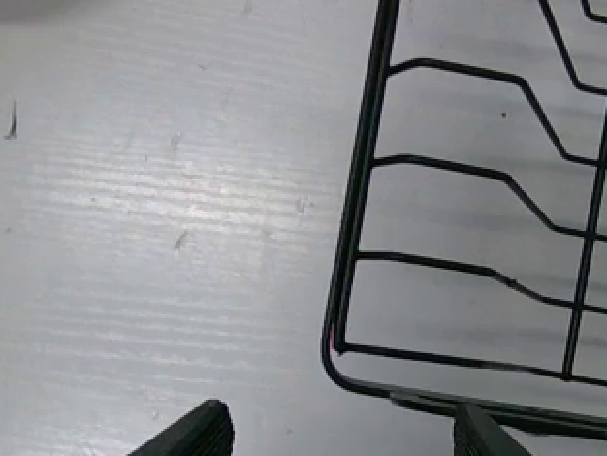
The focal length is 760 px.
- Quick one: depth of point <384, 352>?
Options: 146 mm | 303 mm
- 303 mm
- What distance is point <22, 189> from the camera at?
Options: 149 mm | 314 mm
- 314 mm
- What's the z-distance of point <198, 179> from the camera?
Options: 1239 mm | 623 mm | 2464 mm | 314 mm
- 314 mm
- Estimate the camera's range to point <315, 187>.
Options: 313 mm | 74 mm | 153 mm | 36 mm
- 313 mm
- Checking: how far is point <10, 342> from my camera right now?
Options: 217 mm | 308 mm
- 308 mm
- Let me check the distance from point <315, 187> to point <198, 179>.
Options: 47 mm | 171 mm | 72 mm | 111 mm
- 47 mm
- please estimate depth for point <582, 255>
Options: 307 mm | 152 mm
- 307 mm
